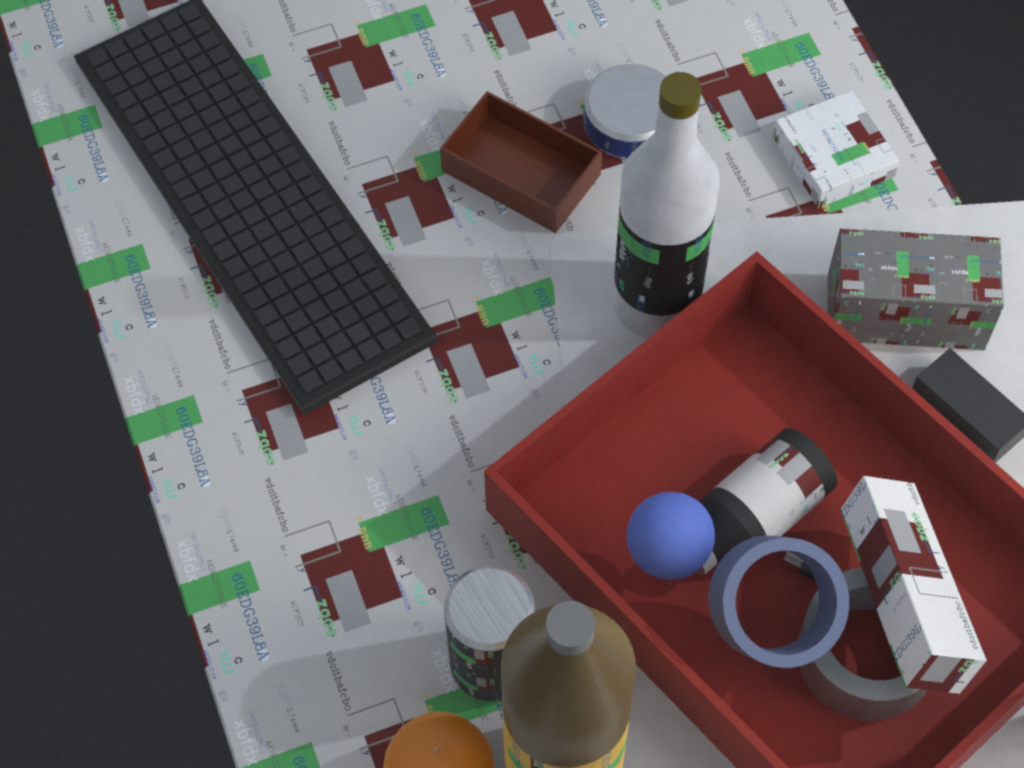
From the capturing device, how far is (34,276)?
2.661m

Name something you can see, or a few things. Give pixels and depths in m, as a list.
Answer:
- can (622, 108): 1.688 m

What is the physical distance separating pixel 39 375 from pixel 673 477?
1295 millimetres

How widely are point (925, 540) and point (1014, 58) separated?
157.7 cm

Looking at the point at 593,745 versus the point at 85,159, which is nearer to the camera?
the point at 593,745

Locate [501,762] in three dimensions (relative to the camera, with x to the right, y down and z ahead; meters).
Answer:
(-0.008, 0.288, 1.446)

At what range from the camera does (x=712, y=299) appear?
5.096ft

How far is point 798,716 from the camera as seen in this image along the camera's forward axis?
1457mm

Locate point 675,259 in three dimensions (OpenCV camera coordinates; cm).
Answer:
(12.9, -9.8, 150.4)

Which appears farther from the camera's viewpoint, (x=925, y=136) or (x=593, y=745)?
(x=925, y=136)

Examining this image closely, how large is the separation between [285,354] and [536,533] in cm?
28.0

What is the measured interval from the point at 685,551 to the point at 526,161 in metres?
0.446

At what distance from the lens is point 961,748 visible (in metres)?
1.370

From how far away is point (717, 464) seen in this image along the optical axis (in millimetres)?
1558

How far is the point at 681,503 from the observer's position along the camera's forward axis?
142.8cm

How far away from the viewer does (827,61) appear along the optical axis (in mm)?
1754

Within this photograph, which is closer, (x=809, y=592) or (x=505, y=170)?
(x=809, y=592)

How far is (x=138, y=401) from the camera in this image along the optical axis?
1.594m
